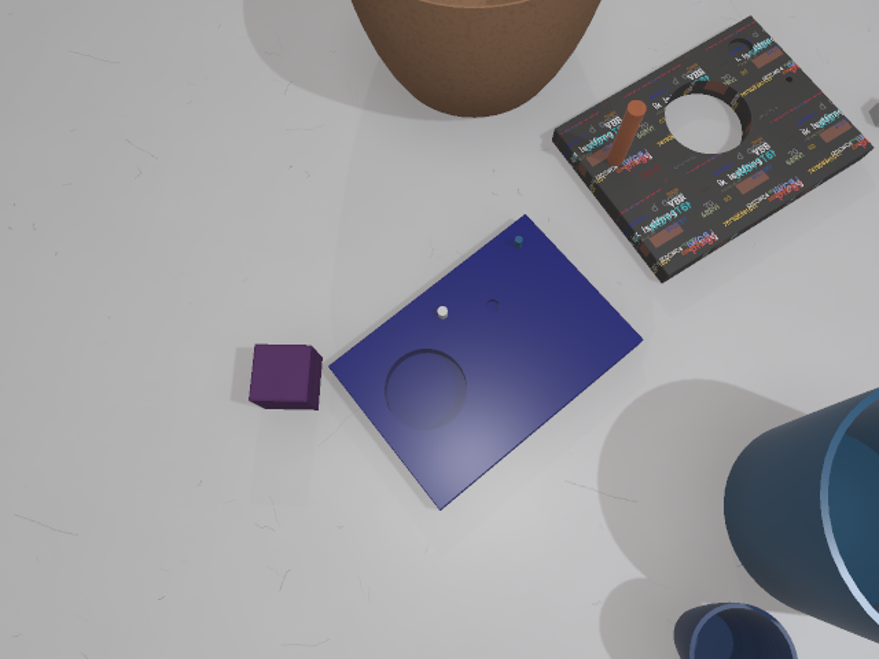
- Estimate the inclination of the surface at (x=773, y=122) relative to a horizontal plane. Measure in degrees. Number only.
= 0
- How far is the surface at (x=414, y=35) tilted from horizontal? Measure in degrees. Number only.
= 88
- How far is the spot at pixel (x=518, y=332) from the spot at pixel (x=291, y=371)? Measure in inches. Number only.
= 5.0
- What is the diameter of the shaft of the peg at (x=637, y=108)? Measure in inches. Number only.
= 0.4
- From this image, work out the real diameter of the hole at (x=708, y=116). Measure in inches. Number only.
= 2.1
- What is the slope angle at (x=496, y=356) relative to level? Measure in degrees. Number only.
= 0
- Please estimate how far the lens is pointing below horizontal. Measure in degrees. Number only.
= 74
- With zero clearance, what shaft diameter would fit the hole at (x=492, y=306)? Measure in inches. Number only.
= 0.3
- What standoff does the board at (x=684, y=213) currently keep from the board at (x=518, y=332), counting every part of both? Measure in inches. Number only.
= 1.5
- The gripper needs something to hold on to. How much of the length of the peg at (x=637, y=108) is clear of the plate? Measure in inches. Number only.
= 2.0
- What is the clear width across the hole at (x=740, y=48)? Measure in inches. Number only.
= 0.6
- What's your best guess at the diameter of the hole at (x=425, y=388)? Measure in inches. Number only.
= 1.8
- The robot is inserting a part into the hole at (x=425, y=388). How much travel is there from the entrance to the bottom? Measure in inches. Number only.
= 0.4
